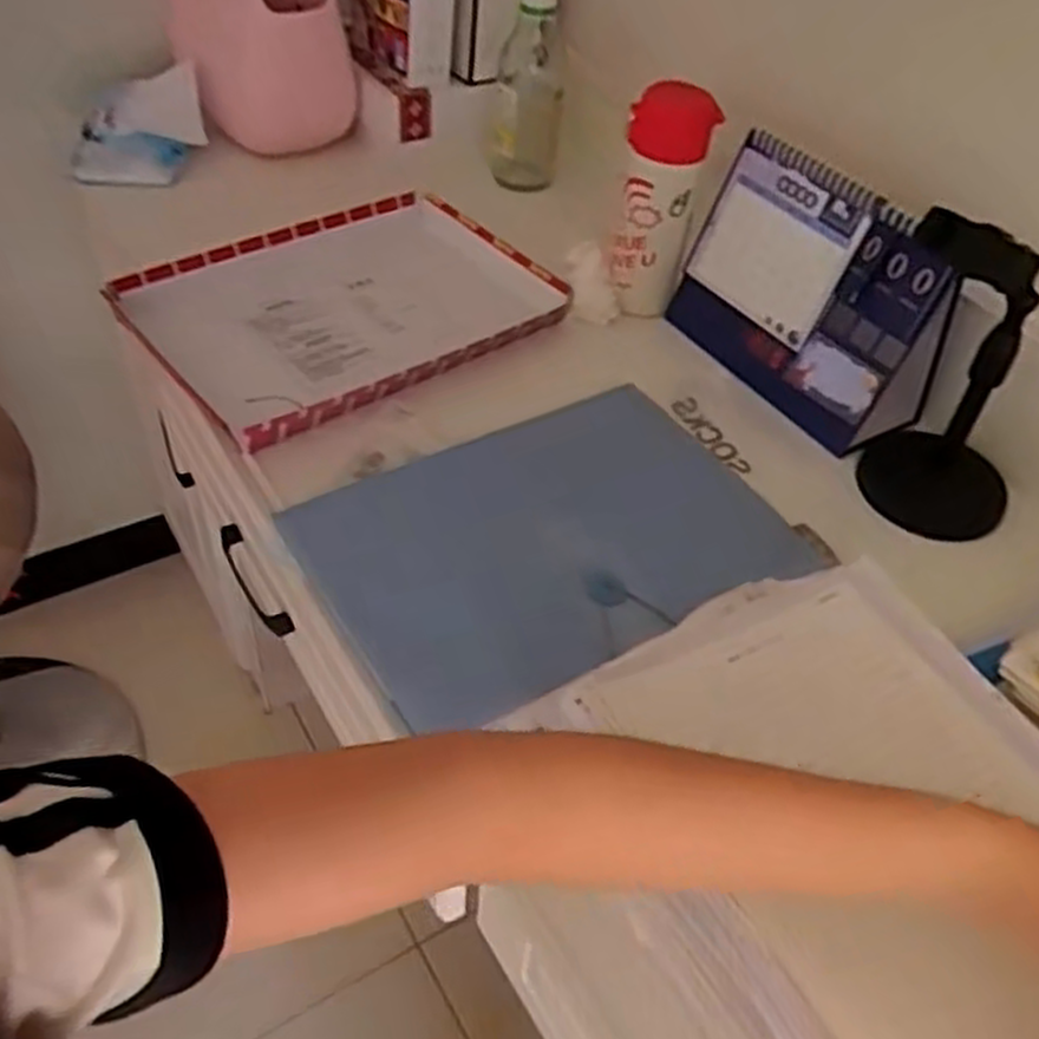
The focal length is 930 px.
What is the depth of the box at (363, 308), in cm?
82.9
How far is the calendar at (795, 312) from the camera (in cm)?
77.3
